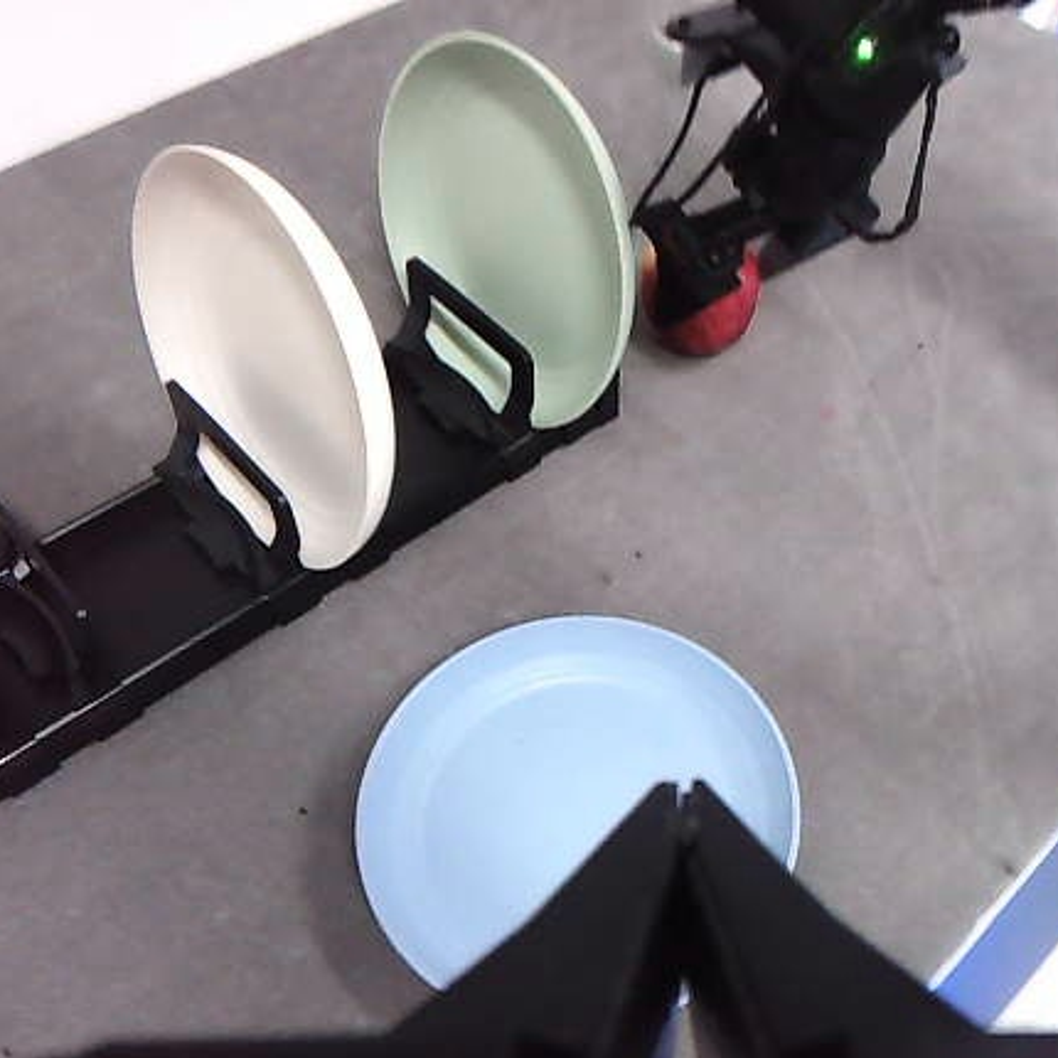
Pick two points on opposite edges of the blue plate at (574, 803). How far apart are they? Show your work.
Real size ≈ 20.1 cm
Edges: (355, 847), (765, 708)
Size in the image = √((765 - 355)² + (847 - 708)²) = 433 px
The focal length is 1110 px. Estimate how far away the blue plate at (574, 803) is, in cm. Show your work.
Distance from the camera = focal length · real size / size in the image = 1110 · 20.1 / 433 = 51.5 cm
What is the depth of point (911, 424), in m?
0.682
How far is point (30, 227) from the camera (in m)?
0.735
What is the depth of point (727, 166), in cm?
60.0
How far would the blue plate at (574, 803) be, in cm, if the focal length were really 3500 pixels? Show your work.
Distance from the camera = focal length · real size / size in the image = 3500 · 20.1 / 433 = 162.5 cm
